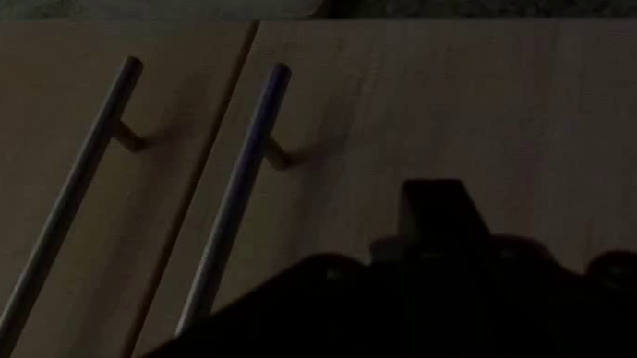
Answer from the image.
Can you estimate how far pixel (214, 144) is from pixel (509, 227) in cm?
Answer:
About 15.7 centimetres.
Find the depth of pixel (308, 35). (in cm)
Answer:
About 36.4 centimetres.
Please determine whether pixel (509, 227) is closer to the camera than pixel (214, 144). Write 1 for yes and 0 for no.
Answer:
1
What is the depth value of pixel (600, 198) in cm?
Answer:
About 26.7 centimetres.
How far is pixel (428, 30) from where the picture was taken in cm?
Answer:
About 33.6 centimetres.
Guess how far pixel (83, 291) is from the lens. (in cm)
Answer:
About 33.6 centimetres.
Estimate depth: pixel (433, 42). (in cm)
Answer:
About 33.3 centimetres.
